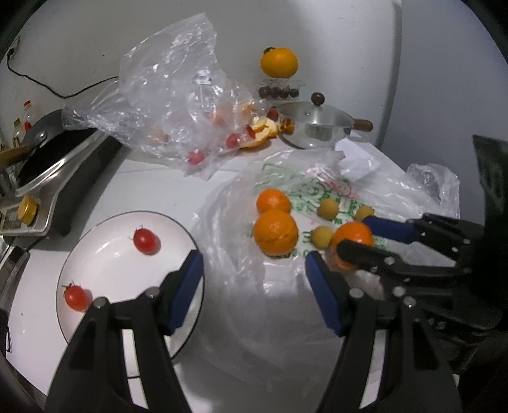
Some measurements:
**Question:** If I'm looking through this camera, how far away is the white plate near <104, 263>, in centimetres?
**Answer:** 16.9 centimetres

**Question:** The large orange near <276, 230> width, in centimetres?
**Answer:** 4.1 centimetres

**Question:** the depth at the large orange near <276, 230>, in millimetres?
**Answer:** 171 millimetres

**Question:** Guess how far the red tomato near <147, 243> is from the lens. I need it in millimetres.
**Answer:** 175 millimetres

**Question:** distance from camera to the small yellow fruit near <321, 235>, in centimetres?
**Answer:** 19.0 centimetres

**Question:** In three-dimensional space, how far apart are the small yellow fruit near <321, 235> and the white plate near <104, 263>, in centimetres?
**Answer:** 24.5 centimetres

